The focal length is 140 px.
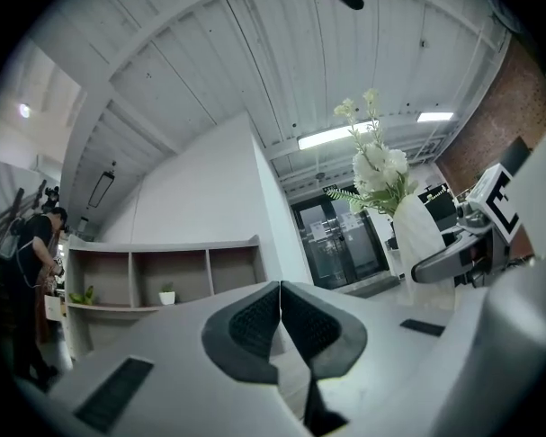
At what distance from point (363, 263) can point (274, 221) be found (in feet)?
9.364

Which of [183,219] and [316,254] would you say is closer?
[183,219]

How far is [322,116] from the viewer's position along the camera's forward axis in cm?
154.0

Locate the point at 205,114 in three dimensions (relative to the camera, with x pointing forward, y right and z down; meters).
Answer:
(1.246, -0.784, -1.195)

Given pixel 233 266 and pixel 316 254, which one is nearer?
pixel 233 266

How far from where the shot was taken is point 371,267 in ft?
8.476

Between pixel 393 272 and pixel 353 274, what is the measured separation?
945 millimetres

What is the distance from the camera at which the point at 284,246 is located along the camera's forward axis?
3.253 feet

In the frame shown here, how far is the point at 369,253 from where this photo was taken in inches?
105.78

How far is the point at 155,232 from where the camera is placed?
3.809ft

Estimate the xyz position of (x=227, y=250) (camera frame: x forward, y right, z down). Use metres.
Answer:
(0.610, -0.214, 0.150)

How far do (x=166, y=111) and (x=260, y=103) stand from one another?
41.95 inches

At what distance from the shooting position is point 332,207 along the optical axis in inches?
127.62

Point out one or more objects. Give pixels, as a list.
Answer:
- vase (419, 258)

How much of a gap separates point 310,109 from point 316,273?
3131 mm

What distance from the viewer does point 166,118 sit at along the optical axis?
1100mm

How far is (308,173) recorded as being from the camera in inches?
97.13

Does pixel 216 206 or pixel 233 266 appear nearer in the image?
pixel 233 266
